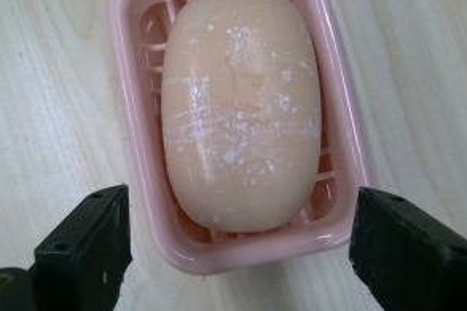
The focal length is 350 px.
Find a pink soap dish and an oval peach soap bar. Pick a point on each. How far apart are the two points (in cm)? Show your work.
Pink soap dish: pixel (203, 251), depth ≈ 12.5 cm
Oval peach soap bar: pixel (241, 82), depth ≈ 11.6 cm
Offset in the image plane ≈ 6.0 cm
Depth offset = 12.5 − 11.6 = 0.9 cm
Distance = √(offset in the image plane² + depth offset²) = √(6.0² + 0.9²) = 6.1 cm
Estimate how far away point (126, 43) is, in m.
0.129
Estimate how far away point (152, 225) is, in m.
0.126
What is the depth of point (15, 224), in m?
0.162
